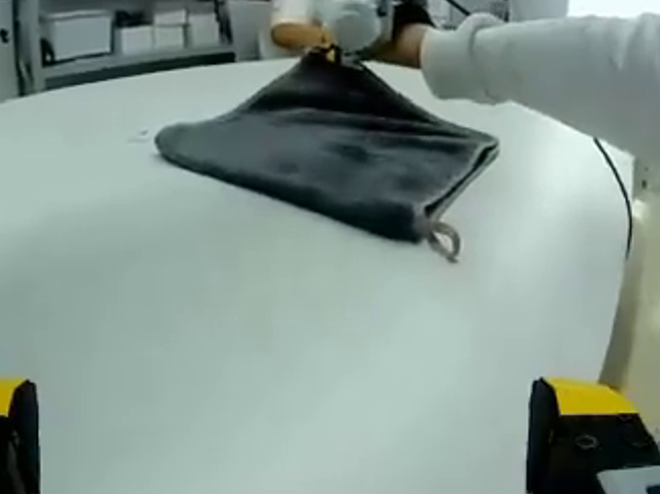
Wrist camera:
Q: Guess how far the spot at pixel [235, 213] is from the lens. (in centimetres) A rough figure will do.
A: 37 centimetres.
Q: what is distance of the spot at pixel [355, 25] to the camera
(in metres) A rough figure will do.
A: 0.44 metres.
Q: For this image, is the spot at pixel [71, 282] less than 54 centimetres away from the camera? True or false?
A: True.
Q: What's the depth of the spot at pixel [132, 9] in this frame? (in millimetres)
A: 2369 millimetres.
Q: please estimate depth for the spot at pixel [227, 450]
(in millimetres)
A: 170 millimetres.
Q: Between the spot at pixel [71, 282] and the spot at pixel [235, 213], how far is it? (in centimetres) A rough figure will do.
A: 16 centimetres.
